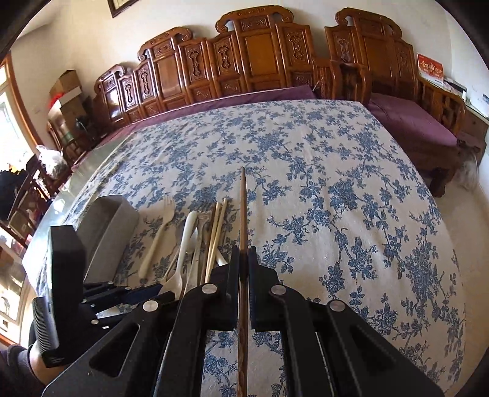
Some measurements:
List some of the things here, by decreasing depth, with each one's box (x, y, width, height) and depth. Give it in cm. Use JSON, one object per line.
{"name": "carved wooden sofa", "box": [94, 5, 276, 128], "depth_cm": 90.1}
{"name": "white fork", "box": [138, 195, 37, 84], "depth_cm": 33.6}
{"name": "light wooden chopstick", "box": [205, 198, 23, 85], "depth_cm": 24.8}
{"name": "white spoon", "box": [159, 211, 38, 89], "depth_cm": 22.3}
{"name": "gray plastic box", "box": [77, 195, 62, 88], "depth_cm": 20.3}

